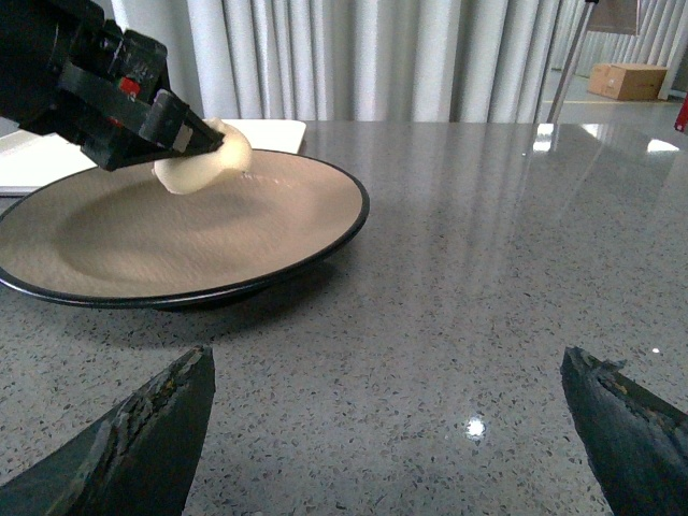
nearer the camera? the spot at pixel (506, 440) or the spot at pixel (103, 277) the spot at pixel (506, 440)
nearer the camera? the spot at pixel (288, 19) or the spot at pixel (415, 428) the spot at pixel (415, 428)
